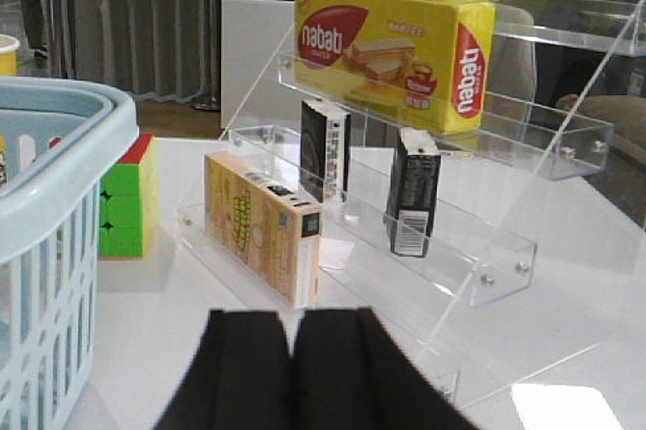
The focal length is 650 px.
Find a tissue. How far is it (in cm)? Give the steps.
Position in the image: (324, 148)
Endpoints: (324, 101), (324, 201)
Size in the image = 201 - 101 = 100 px
Real size ~ 8.0 cm
Distance = focal length * real size / size in the image = 650 * 8.0 / 100 = 52.0 cm
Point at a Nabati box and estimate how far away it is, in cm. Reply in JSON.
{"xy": [396, 52], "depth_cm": 48.4}
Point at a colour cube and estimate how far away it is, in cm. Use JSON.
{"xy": [126, 199], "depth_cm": 55.6}
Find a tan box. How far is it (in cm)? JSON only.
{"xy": [258, 222], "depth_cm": 52.2}
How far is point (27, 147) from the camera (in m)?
0.399
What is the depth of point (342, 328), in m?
0.110
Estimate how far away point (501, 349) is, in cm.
47.5
